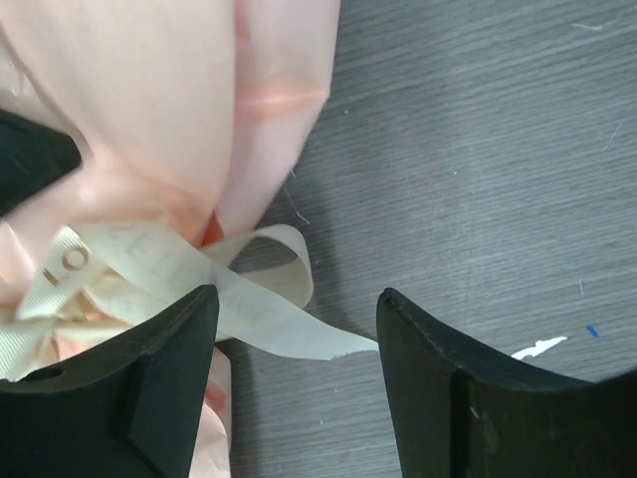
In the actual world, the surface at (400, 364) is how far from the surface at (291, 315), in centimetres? 8.5 centimeters.
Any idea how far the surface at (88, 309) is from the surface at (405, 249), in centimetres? 13.8 centimeters.
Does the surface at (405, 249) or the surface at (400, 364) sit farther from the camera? The surface at (405, 249).
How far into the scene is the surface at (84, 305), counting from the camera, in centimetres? 16.2 centimeters.
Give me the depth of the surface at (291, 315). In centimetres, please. 19.2 centimeters.
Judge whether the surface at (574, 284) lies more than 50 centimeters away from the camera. No.
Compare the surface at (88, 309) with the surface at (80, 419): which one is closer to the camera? The surface at (80, 419).
